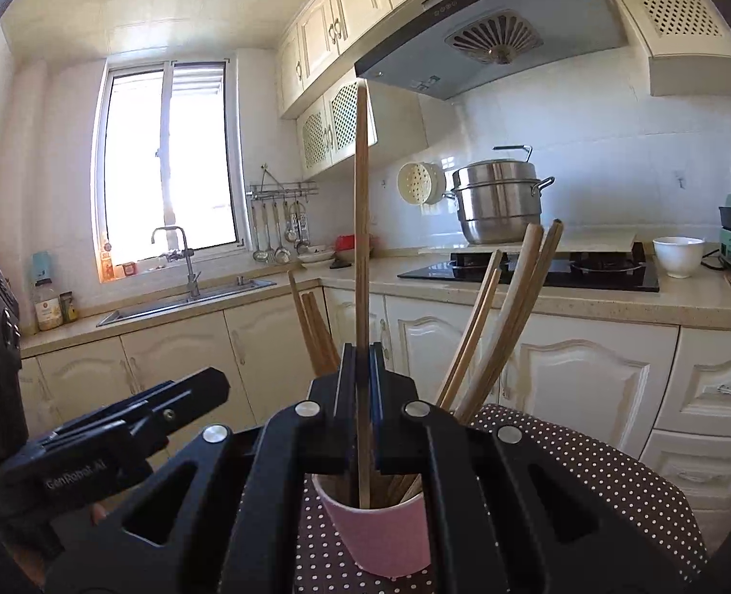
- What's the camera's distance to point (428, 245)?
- 146.7 cm
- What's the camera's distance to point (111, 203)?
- 114.2 cm
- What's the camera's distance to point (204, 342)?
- 96.6 cm
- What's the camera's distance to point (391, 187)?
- 156.9 cm
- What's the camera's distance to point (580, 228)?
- 83.1 cm
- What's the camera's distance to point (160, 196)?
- 131.3 cm
